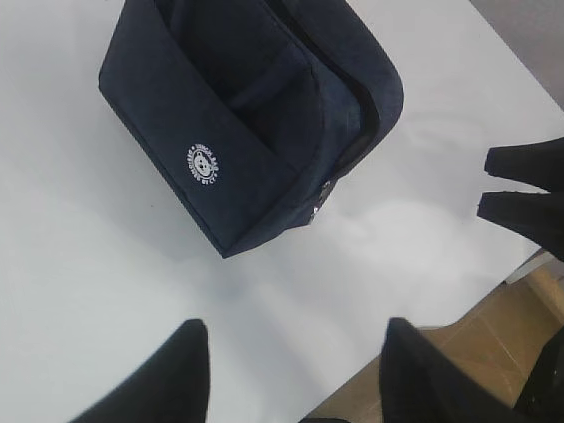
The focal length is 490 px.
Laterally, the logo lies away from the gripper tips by eight centimetres to the left.
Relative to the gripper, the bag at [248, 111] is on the left.
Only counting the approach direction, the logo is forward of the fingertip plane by thirty-three centimetres.
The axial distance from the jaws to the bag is thirty centimetres.
